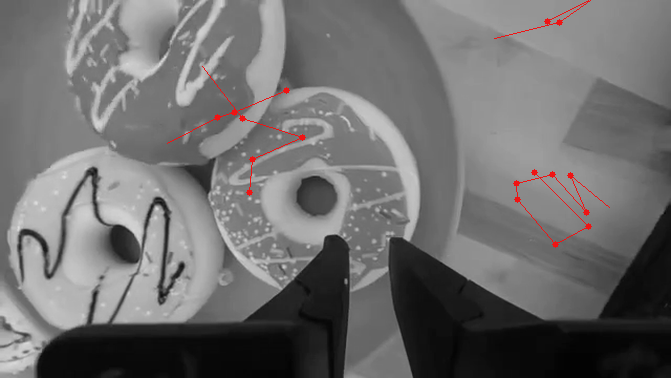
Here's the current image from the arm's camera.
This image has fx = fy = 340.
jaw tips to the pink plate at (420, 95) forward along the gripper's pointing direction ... 4 centimetres.
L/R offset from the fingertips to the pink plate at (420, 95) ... Right by 2 centimetres.
